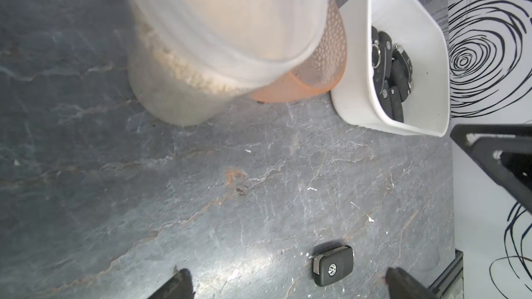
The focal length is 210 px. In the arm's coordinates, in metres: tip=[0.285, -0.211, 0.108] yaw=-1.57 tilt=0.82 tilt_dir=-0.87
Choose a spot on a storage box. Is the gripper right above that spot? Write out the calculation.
Storage box: pixel (353, 96)
Spot straight below the gripper: (213, 226)
Offset right in the image ≈ 0.136 m
Offset up in the image ≈ 0.119 m
Image right, in the arm's axes = (cos(yaw), sin(yaw)) = (cos(-1.57), sin(-1.57)) = (0.001, -1.000)
Image up, in the arm's axes = (-sin(yaw), cos(yaw)) = (1.000, 0.001)
Move = offset right × image right + offset up × image up = 0.136 × (0.001, -1.000) + 0.119 × (1.000, 0.001) = (0.119, -0.136) m
Goal = tip + move = (0.285, -0.211) + (0.119, -0.136) = (0.404, -0.347) m
Length of the move = √(0.119² + (-0.136)²) = 0.181 m
Lined up (within 0.02 m)? 0.181 ≥ 0.02, so no
